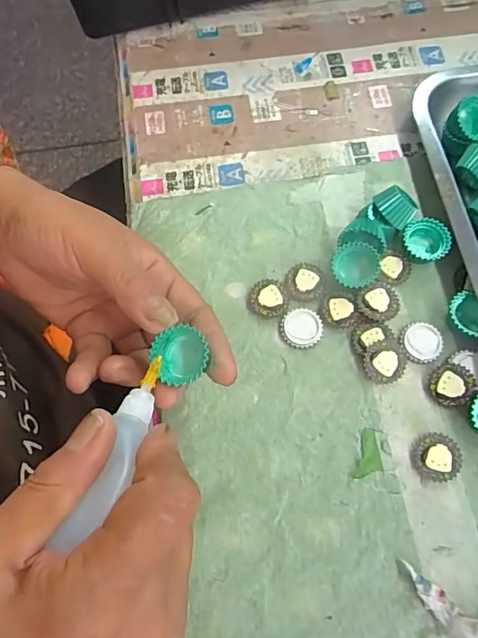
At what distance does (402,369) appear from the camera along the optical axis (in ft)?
1.009

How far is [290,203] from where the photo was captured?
13.98 inches

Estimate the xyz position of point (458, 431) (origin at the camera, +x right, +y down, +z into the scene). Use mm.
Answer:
(141, 72, 298)

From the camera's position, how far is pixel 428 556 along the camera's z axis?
0.900 feet

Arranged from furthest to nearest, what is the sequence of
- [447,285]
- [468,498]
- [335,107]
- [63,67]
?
[63,67], [335,107], [447,285], [468,498]

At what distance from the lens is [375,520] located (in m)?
0.282

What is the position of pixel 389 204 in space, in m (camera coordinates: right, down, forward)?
(0.106, -0.081, 0.327)

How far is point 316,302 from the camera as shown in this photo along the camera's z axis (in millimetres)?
325

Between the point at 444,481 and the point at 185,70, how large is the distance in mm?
374

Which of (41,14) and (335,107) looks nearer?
(335,107)

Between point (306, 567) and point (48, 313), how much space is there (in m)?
0.217

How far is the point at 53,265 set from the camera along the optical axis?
0.255 metres

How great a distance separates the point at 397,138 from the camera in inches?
14.81

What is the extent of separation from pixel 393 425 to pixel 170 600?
18.4 cm

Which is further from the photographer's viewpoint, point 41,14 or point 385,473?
point 41,14

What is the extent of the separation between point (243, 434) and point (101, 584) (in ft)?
0.515

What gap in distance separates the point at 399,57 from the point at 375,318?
24.8 cm

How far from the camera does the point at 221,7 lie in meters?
0.415

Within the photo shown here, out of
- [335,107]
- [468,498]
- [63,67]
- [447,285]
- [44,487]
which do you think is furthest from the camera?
[63,67]

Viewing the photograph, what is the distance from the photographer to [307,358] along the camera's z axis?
0.315 meters

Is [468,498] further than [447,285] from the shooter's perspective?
No

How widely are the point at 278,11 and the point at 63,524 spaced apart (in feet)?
1.458

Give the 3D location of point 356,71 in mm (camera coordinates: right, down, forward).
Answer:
(101, -213, 401)
